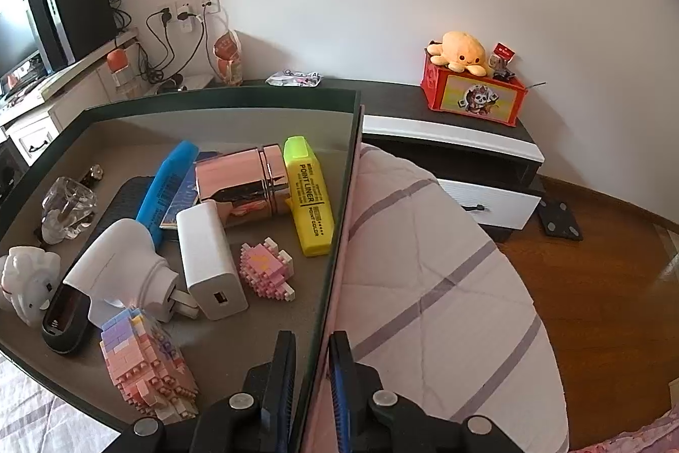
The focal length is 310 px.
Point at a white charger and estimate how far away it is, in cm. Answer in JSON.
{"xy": [209, 262], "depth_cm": 13.8}
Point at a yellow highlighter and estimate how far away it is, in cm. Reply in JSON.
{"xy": [310, 196], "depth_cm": 19.5}
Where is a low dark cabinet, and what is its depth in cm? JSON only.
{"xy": [457, 130], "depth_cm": 80.3}
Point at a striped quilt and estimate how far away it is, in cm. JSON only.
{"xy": [432, 272], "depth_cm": 17.4}
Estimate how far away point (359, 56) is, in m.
0.934
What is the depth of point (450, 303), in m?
0.162
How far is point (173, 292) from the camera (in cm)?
15.0
